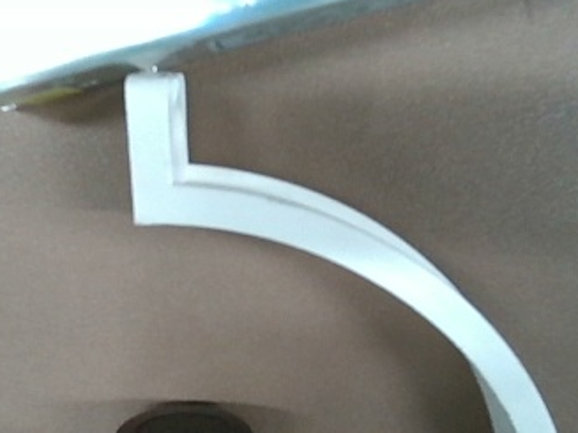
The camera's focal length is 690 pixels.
Length of the straight line joining the point at (539, 48) and the point at (317, 211)? Give it in mm. Roughly is fine. Spell it out.
fifty-six millimetres
i need the depth for the point at (432, 356)
Give it in mm. Roughly is fine. Spell it out.
one hundred fifty-three millimetres
Say the depth of the point at (317, 211). Give it in mm. Roughly is fine. Spell it out.
one hundred thirty millimetres
Does the camera see the point at (539, 48) from a shorter distance than the point at (235, 20)? Write 1 for yes and 0 for no.
0
